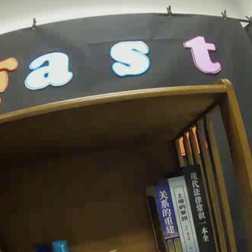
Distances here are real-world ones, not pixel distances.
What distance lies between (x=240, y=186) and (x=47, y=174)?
526 mm

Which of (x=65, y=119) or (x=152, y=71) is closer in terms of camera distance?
(x=65, y=119)

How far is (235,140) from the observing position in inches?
13.51

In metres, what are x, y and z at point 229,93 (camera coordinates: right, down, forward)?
(0.155, -0.064, 0.368)

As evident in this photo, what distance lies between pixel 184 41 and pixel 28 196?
1.227 m

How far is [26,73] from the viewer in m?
1.205

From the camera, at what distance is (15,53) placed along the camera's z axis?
49.24 inches

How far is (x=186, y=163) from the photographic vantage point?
656mm

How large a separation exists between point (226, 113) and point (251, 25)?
158.3cm

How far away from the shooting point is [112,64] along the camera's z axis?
126.4 centimetres

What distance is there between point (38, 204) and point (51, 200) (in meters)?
0.042

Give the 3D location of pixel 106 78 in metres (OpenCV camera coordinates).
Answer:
(-0.104, -0.272, 1.229)

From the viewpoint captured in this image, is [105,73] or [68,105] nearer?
[68,105]

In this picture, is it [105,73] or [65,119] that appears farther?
[105,73]

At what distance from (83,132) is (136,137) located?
16.7 cm

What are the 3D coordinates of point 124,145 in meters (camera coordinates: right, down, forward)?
(-0.004, 0.058, 0.676)

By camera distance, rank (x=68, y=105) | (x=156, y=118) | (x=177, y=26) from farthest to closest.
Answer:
(x=177, y=26), (x=156, y=118), (x=68, y=105)

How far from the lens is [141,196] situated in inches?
26.18

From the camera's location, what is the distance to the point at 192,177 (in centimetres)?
49.3

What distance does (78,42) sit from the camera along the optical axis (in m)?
1.309

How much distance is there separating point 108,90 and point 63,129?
30.76 inches

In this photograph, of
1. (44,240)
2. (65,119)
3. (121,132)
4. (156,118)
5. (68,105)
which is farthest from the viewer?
(44,240)

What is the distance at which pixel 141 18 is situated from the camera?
1.431 meters
